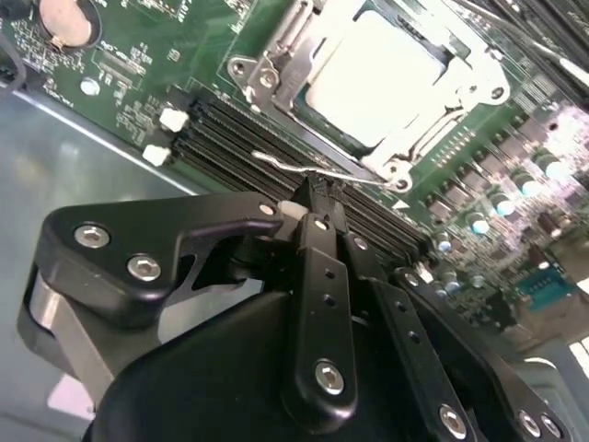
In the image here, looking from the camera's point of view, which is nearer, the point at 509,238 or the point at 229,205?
the point at 229,205

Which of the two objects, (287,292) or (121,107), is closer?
(287,292)

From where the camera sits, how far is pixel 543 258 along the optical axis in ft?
0.626

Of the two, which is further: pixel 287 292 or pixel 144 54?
pixel 144 54

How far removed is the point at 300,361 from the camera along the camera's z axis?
6.3 cm

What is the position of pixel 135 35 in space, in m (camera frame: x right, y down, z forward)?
(-0.065, -0.076, 0.150)

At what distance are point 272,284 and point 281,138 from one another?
85 millimetres

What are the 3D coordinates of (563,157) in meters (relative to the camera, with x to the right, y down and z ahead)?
(0.124, -0.029, 0.166)

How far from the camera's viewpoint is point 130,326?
0.069m

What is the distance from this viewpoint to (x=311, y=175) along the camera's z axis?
0.500 feet

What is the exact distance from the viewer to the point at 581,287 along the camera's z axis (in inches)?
6.81

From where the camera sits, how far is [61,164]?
0.518 ft

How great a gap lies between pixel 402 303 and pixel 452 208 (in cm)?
10.5

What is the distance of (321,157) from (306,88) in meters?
0.035

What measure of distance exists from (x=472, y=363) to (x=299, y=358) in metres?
0.054

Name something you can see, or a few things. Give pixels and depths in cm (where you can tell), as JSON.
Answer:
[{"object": "thin wire locking lever", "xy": [304, 168]}, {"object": "cpu cover", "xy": [277, 64], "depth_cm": 14.7}]

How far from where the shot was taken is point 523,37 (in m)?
0.138

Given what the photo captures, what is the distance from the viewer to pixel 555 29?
0.444ft
